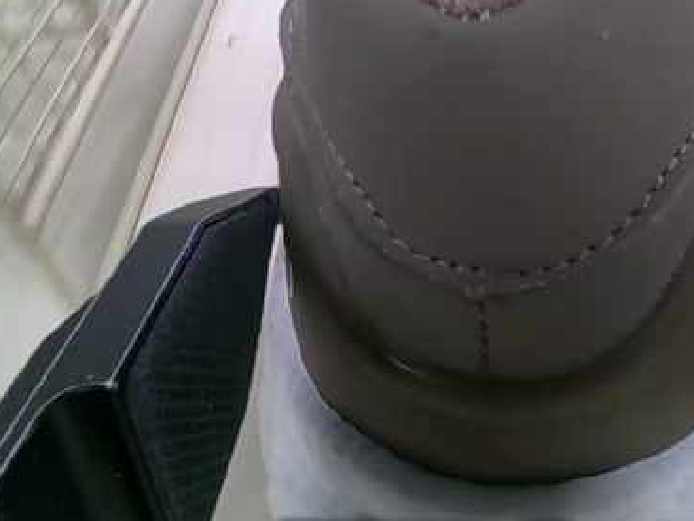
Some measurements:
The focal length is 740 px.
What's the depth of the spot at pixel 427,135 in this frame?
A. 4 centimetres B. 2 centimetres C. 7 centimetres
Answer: C
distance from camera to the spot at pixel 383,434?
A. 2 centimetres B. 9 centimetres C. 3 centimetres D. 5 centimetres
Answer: B
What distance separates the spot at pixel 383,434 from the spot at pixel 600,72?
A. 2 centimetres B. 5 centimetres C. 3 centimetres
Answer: B
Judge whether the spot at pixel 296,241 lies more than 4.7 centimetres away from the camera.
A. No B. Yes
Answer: B
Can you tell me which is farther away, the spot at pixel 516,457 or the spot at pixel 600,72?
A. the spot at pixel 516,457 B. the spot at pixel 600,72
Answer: A
